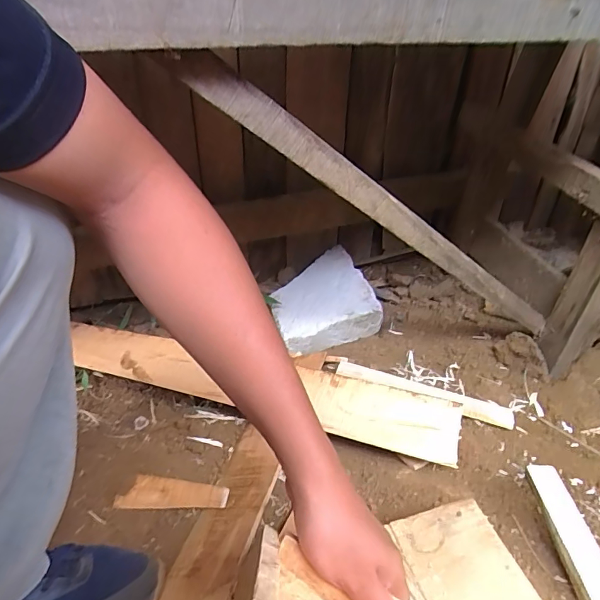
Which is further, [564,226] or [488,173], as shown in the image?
[564,226]

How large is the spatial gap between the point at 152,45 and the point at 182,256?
0.164m

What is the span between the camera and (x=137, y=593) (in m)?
0.456

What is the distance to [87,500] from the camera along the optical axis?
1.896 feet

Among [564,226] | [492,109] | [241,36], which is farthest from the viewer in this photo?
[564,226]

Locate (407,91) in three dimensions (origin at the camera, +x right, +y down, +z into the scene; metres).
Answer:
(0.204, -0.395, 0.820)

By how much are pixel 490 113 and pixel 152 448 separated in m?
0.803

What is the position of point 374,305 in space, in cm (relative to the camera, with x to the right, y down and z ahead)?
(13.9, 1.1, 81.1)

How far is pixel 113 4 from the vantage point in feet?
0.976

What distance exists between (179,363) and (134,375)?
74 mm

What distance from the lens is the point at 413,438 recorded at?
56.6cm

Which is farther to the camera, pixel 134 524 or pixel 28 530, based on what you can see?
pixel 134 524

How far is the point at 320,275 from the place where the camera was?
2.976 feet

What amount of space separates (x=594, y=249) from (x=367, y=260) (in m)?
0.480

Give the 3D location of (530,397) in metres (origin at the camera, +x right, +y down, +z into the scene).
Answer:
(0.371, 0.157, 0.696)

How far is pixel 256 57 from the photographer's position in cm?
34.2

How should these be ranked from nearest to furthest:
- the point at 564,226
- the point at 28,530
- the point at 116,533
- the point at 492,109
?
the point at 28,530, the point at 116,533, the point at 492,109, the point at 564,226

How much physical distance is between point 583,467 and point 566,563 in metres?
0.213

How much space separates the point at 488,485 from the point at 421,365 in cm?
26.3

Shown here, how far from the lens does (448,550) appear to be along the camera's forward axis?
0.387 metres

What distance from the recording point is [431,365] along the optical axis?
2.597ft

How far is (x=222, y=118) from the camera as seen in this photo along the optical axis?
74.8 cm

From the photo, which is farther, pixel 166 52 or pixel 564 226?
pixel 564 226
